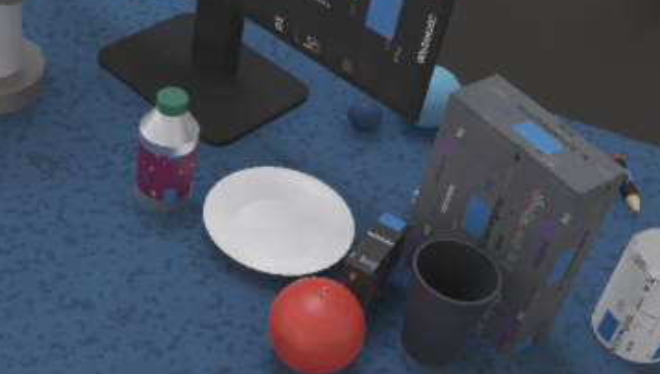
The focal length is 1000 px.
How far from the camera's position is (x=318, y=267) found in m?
0.96

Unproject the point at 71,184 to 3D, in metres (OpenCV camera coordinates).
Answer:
(-0.266, -0.002, 1.009)

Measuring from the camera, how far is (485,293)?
90.5 cm

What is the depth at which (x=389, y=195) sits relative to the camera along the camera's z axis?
1088 millimetres

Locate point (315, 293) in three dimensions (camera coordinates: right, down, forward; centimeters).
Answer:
(-1.3, 9.0, 85.9)

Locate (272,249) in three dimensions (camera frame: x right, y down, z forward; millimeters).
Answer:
(-57, 61, 990)

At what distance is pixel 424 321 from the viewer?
2.906 ft

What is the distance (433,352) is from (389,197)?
0.734 ft

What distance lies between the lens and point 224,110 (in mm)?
1129

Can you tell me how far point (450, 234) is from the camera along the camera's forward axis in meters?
0.95

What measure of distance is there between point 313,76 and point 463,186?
36.6 cm

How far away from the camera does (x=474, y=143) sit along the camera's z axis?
2.900 feet

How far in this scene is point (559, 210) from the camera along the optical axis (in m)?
0.83

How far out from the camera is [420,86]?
963mm

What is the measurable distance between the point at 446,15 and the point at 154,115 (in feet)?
0.95
